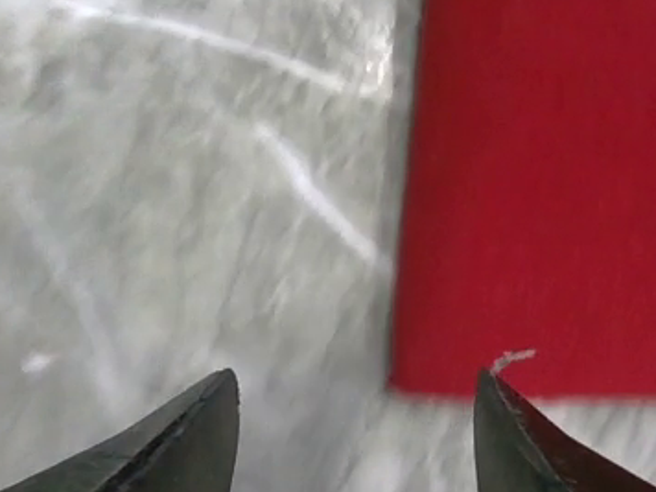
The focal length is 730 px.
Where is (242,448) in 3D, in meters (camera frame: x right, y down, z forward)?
(-0.024, 0.057, 0.203)

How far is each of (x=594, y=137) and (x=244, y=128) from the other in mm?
90

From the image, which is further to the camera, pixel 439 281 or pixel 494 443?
pixel 439 281

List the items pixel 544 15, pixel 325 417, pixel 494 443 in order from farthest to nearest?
1. pixel 325 417
2. pixel 544 15
3. pixel 494 443

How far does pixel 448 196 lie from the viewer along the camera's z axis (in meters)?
0.186

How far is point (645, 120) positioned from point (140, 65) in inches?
5.05

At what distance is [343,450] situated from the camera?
0.207 metres

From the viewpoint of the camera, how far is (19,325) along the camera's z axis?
19.0cm

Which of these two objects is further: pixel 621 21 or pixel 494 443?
pixel 621 21

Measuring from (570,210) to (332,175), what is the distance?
63 millimetres

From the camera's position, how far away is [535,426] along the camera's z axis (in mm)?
108

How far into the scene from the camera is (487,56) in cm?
18.0

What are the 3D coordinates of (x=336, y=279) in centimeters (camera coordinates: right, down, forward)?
(0.2, 0.9, 19.9)

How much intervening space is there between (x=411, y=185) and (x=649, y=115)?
0.210 ft

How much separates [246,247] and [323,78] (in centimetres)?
4.8

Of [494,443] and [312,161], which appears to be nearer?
[494,443]

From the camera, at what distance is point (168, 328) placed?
19.5cm

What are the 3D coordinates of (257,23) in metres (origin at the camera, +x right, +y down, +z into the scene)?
(-0.017, -0.055, 0.186)

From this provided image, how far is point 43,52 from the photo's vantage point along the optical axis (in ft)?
0.595

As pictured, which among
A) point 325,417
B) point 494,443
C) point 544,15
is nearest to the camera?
point 494,443

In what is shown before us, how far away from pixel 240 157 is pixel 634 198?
4.09 inches

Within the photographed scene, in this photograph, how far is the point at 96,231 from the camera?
18.9 centimetres

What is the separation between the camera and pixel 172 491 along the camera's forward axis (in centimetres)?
10.4
